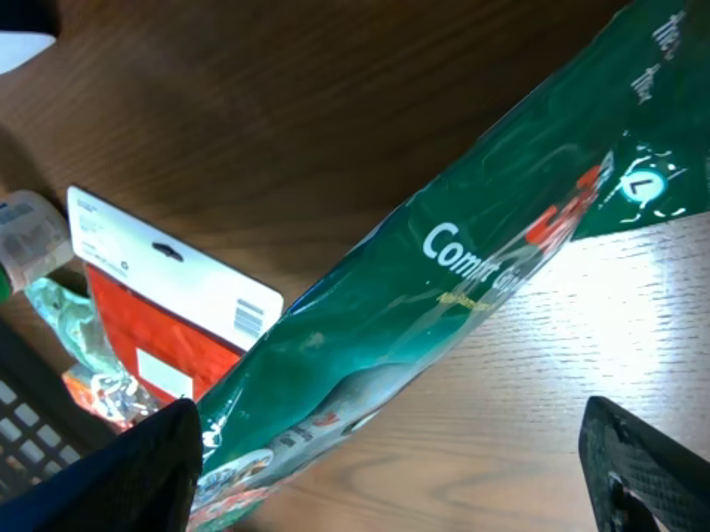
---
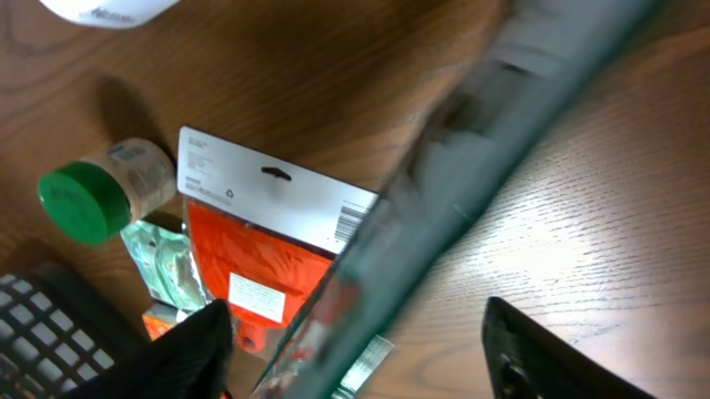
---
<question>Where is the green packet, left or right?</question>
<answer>left</answer>
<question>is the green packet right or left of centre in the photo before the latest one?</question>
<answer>right</answer>
